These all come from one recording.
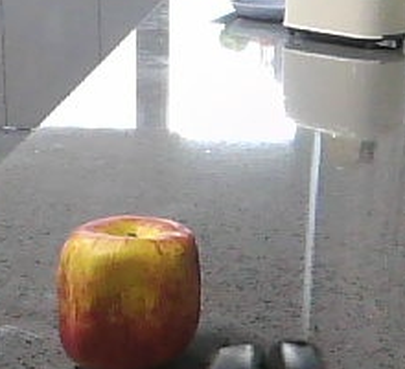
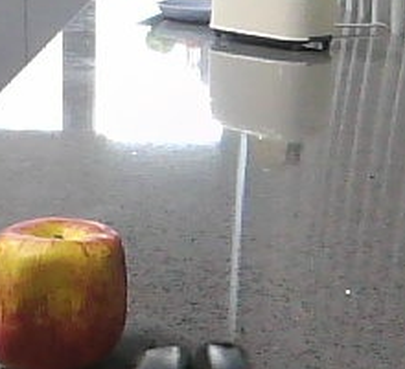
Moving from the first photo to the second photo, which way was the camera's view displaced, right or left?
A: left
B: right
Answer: B
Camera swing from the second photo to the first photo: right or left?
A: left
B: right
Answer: A
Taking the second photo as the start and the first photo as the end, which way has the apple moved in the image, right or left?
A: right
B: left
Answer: A
